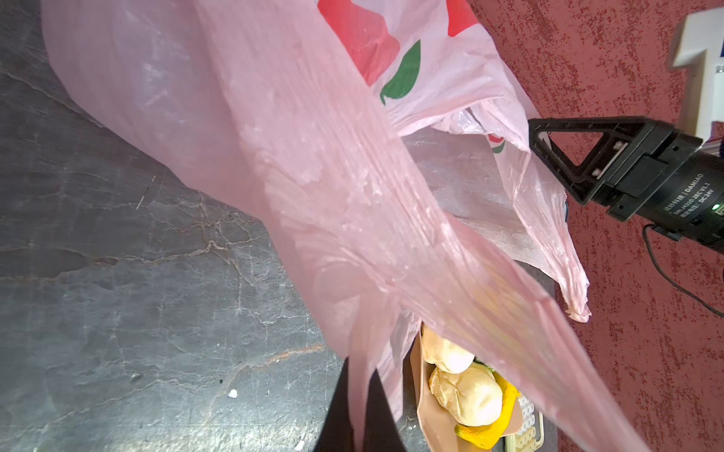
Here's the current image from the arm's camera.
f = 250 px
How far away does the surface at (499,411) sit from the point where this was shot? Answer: I'd estimate 29.5 centimeters.
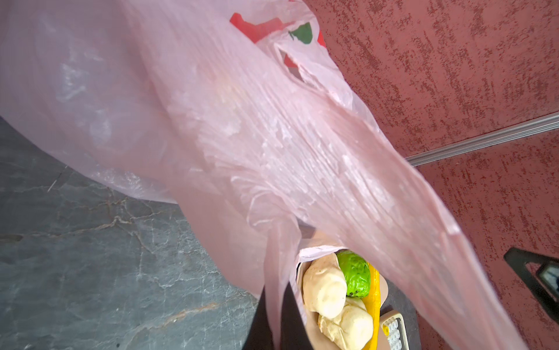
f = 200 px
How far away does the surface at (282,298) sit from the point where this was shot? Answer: I'd estimate 7.6 centimeters.
